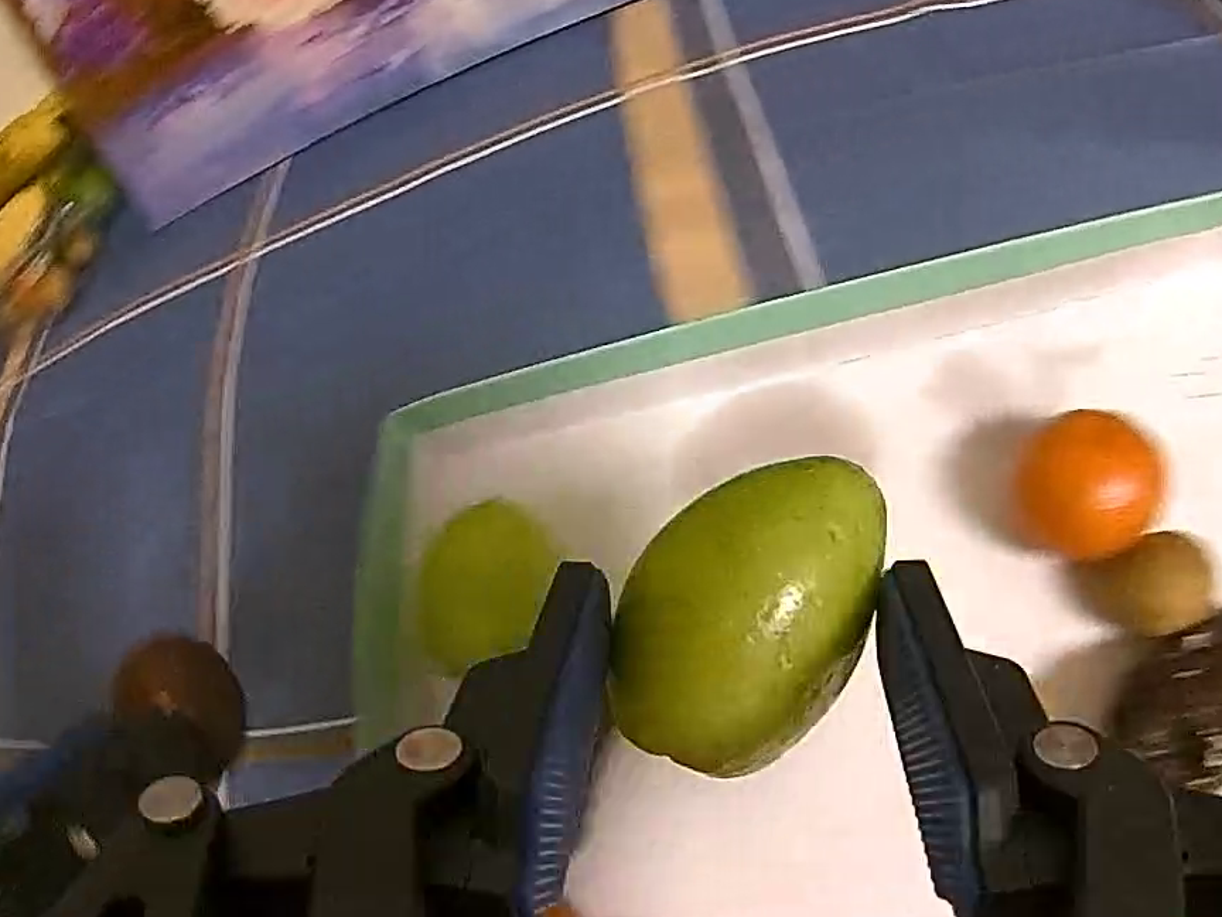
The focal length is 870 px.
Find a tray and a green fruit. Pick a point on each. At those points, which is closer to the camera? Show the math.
Tray: at (1221, 319), depth ≈ 22.8 cm
Green fruit: at (741, 619), depth ≈ 11.0 cm
Comparison: 11.0 < 22.8
Closer to the camera: green fruit
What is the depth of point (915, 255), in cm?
26.4
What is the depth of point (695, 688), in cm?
11.0
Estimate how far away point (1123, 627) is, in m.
0.194
